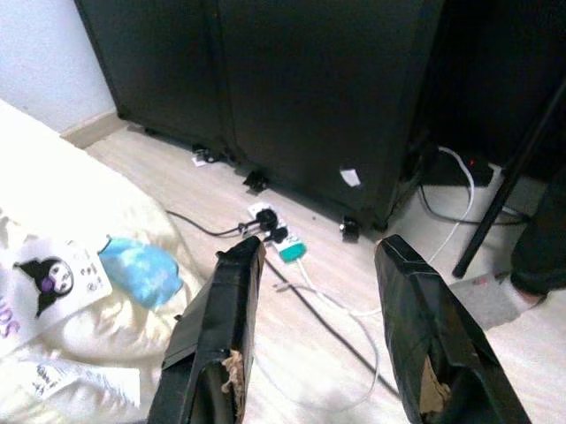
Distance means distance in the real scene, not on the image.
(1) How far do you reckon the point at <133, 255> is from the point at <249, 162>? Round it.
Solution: 0.64 m
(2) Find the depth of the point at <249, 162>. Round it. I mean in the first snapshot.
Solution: 0.94 m
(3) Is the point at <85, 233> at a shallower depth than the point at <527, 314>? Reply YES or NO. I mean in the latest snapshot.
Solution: YES
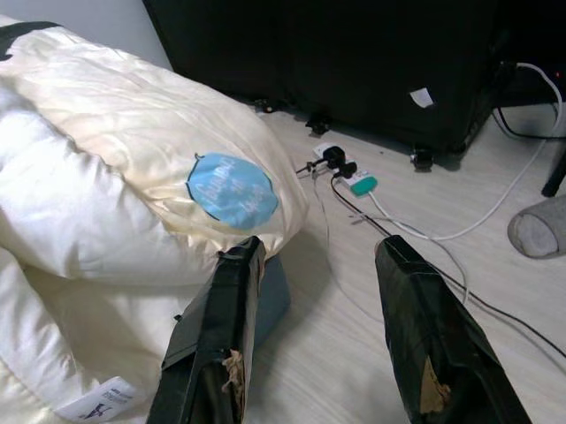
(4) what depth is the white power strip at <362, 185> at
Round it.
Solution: 0.84 m
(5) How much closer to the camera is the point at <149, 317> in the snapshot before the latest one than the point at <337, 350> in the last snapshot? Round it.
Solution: 0.29 m
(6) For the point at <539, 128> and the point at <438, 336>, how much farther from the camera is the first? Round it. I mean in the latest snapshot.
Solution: 0.80 m
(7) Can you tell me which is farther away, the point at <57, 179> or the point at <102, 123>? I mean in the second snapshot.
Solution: the point at <102, 123>
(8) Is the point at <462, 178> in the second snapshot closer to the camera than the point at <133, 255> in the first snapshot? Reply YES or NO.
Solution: NO
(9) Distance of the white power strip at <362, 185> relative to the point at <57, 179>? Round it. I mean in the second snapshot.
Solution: 0.70 m
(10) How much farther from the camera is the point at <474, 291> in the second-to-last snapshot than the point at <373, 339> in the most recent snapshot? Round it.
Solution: 0.11 m
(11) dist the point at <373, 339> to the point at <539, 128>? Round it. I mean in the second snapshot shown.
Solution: 0.68 m
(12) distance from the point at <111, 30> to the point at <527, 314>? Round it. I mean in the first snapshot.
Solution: 1.17 m
